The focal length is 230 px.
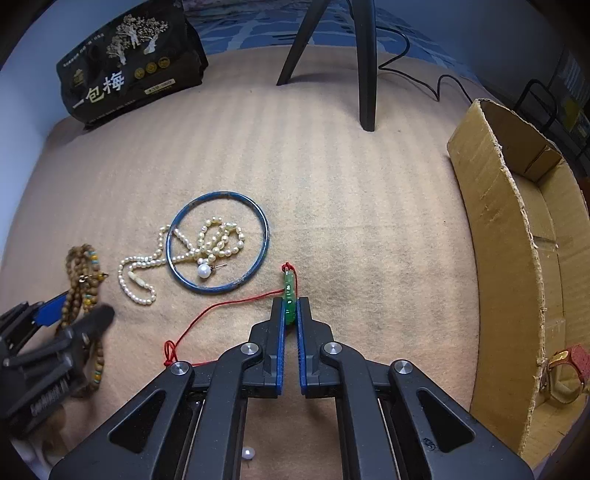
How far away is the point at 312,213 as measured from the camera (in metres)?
0.14

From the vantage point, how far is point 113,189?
0.548ft

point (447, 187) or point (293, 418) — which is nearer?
point (293, 418)

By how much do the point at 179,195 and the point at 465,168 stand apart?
217 millimetres

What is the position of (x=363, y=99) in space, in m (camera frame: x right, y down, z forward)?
(0.065, -0.130, 0.164)

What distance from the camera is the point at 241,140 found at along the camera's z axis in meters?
0.17

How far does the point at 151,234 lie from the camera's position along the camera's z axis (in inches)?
5.67

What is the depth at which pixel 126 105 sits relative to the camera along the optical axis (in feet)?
0.71

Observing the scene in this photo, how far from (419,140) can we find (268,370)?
211 mm

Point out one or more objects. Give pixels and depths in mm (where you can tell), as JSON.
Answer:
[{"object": "blue bangle", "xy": [266, 236]}, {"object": "pearl necklace", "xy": [207, 244]}, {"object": "green pendant", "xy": [288, 286], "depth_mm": 121}, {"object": "open cardboard box", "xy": [494, 259]}, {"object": "black snack bag", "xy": [129, 70]}, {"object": "red-strapped watch", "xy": [564, 369]}]

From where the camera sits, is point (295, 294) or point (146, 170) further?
point (146, 170)

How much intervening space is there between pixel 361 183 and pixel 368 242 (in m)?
0.04

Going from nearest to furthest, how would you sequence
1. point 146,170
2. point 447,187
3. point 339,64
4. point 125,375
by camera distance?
point 125,375, point 447,187, point 146,170, point 339,64

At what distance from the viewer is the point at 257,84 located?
0.21 meters

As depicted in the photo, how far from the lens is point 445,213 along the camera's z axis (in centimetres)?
13.7

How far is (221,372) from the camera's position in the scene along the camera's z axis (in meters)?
0.06

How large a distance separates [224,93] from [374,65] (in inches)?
6.44

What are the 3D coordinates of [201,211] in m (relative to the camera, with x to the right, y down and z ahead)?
(-0.061, -0.023, 0.148)
